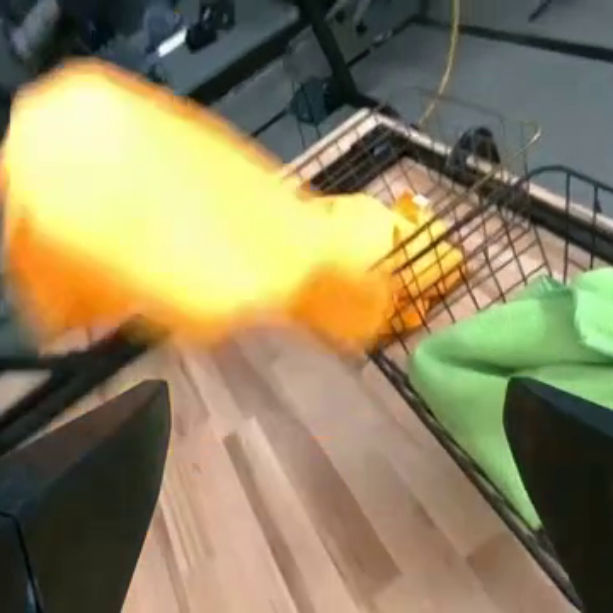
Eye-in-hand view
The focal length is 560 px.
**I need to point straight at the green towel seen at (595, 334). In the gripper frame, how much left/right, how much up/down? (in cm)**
Shift 16.7 cm to the right and 7.2 cm down.

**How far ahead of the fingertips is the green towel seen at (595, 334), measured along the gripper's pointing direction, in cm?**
Close to 20.3 cm.

